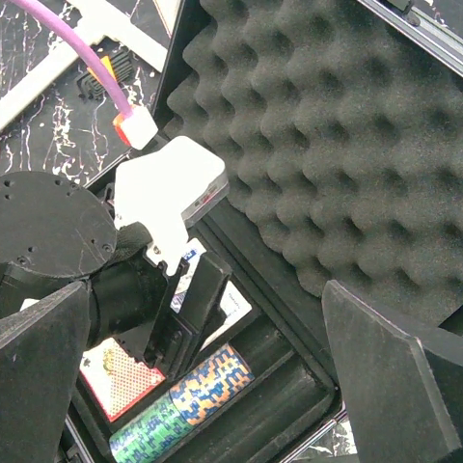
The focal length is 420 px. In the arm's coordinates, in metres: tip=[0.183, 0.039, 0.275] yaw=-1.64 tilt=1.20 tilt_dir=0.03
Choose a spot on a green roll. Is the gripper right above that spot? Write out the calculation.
Green roll: pixel (144, 439)
Spot straight below the gripper: (270, 339)
Gap right in the image ≈ -0.107 m
Gap up in the image ≈ -0.082 m
Image right, in the arm's axes = (cos(yaw), sin(yaw)) = (cos(-1.64), sin(-1.64)) = (-0.069, -0.998)
Image up, in the arm's axes = (-sin(yaw), cos(yaw)) = (0.998, -0.069)
Move = gap right × image right + gap up × image up = -0.107 × (-0.069, -0.998) + (-0.082) × (0.998, -0.069) = (-0.074, 0.112) m
Target = tip + move = (0.183, 0.039) + (-0.074, 0.112) = (0.109, 0.151) m
Distance to move = √((-0.074)² + 0.112²) = 0.134 m
Lined up (within 0.02 m)? 0.134 ≥ 0.02, so no
